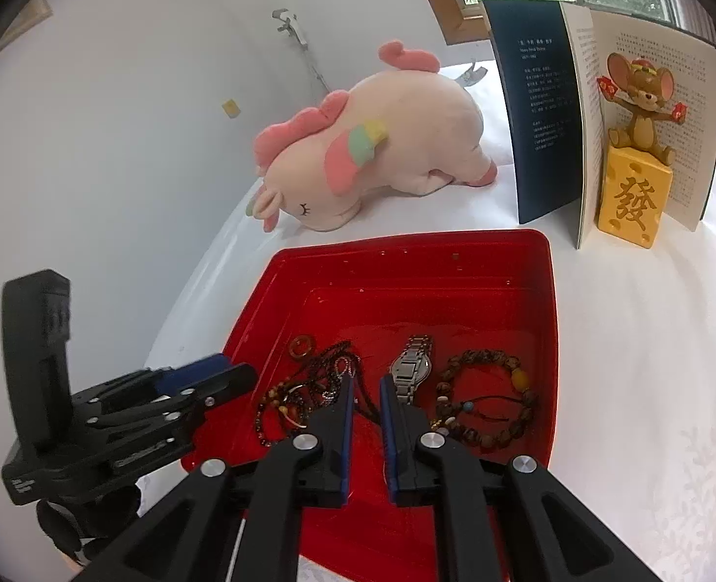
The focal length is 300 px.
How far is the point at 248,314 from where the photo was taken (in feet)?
0.88

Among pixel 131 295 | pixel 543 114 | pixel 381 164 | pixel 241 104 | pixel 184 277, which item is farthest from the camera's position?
pixel 241 104

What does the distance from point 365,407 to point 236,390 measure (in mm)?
107

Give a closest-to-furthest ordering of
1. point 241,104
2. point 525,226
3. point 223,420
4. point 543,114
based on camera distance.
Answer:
point 543,114 → point 223,420 → point 525,226 → point 241,104

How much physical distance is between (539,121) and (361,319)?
0.802ft

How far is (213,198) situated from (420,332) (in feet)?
4.13

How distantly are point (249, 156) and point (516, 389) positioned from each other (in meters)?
1.52

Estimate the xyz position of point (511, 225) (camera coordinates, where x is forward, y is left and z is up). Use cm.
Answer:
(27.2, -15.5, 6.8)

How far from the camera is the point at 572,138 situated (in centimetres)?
20.0

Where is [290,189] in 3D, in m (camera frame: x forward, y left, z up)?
(0.324, 0.077, 0.117)

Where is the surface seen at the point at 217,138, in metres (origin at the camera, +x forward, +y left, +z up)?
(1.156, 0.649, 0.715)

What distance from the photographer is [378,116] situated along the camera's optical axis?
0.28 meters

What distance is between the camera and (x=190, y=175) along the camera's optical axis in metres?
1.07

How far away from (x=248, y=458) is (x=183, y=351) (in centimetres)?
24.2

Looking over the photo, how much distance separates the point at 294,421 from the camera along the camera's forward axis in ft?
0.78

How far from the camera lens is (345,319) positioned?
0.968 ft

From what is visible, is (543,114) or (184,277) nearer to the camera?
(543,114)

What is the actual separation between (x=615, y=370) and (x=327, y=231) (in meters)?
0.36

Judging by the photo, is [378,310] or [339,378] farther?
[378,310]

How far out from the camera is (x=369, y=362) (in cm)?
25.3

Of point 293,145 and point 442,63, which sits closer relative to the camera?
point 293,145

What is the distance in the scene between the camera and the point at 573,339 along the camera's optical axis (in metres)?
0.18

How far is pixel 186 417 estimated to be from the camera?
118 mm
